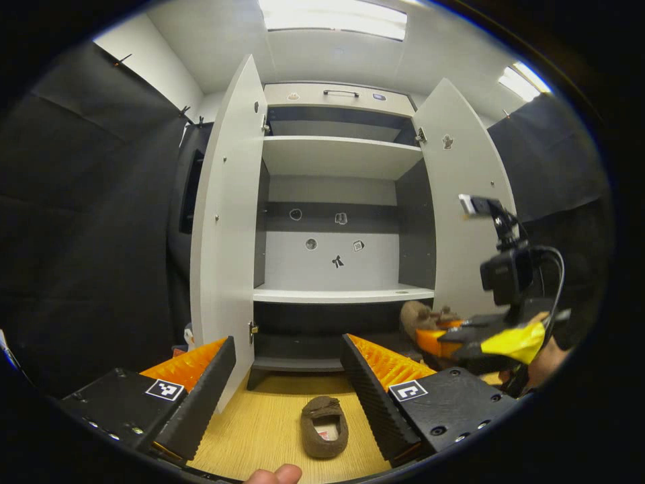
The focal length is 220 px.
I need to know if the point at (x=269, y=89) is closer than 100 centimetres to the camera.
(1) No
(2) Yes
2
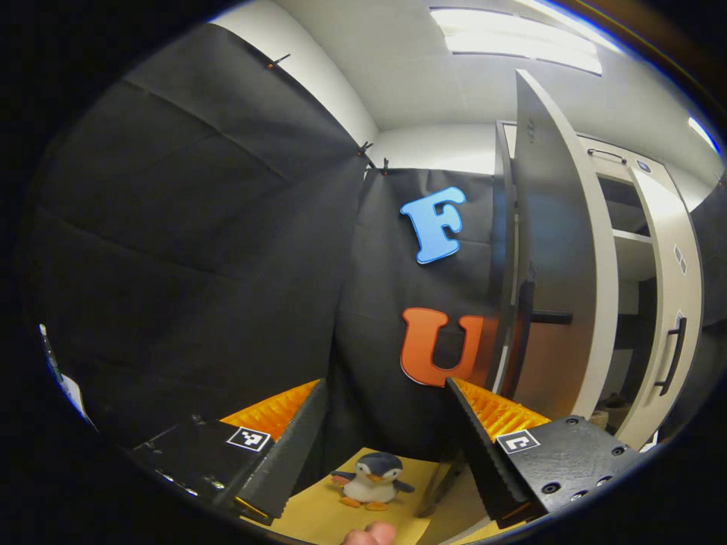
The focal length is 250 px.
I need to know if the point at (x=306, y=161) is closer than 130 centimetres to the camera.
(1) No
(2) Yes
2
